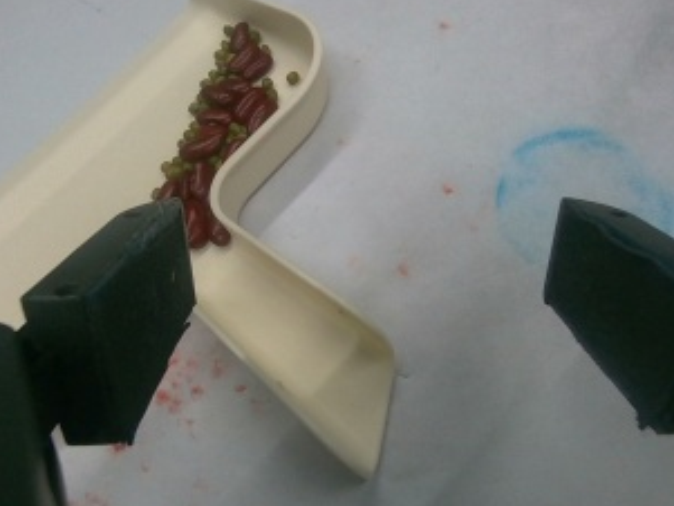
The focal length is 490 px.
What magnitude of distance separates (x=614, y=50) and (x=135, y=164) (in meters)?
0.170

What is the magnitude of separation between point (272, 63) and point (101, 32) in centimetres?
10.2

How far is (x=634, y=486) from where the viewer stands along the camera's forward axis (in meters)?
0.101

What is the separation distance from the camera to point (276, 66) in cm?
18.7

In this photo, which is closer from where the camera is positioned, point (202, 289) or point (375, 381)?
point (375, 381)

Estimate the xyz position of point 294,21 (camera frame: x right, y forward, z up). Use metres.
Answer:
(-0.015, 0.172, 0.082)

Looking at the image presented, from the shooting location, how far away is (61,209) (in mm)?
180

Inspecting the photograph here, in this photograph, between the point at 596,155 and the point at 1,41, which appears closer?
the point at 596,155

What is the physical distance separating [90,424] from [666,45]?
18.4 centimetres

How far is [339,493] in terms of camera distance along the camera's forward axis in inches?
4.48

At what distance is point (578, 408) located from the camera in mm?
110

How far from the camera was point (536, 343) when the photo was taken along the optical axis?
119 mm

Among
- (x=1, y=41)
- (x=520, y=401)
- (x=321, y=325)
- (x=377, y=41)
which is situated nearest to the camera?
(x=520, y=401)

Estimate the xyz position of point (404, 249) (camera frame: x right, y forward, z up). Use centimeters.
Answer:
(1.9, 13.9, 0.1)

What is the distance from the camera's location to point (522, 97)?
0.505 ft

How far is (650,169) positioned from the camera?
13.2 cm

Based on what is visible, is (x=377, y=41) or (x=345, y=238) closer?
(x=345, y=238)

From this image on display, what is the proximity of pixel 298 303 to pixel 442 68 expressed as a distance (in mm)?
96

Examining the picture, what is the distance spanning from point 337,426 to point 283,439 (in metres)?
0.014

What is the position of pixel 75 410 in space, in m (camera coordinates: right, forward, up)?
(-0.039, 0.072, -0.024)

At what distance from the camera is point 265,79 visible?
180 millimetres

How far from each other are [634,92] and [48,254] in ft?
0.655

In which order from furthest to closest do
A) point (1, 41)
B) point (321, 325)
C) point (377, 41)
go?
1. point (1, 41)
2. point (377, 41)
3. point (321, 325)
